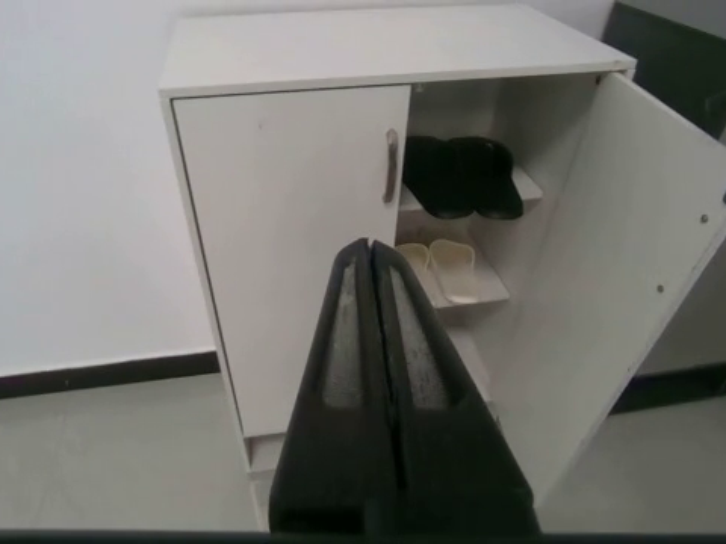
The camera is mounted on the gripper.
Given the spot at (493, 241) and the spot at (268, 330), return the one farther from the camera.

The spot at (493, 241)

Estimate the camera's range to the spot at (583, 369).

58.5 cm

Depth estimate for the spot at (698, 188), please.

40.7 cm

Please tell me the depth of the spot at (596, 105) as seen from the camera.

51.1 cm

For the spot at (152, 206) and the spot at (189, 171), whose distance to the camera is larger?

The spot at (152, 206)

